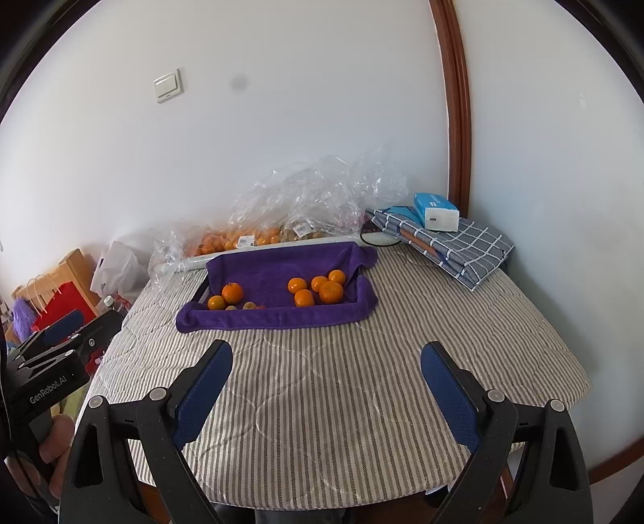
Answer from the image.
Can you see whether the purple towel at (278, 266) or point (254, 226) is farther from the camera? point (254, 226)
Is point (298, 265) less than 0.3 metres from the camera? nope
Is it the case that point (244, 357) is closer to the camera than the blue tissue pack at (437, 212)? yep
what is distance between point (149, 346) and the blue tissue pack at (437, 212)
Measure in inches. 27.0 inches
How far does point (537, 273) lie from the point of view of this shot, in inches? 16.1 inches
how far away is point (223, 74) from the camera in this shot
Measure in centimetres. 45.9 centimetres
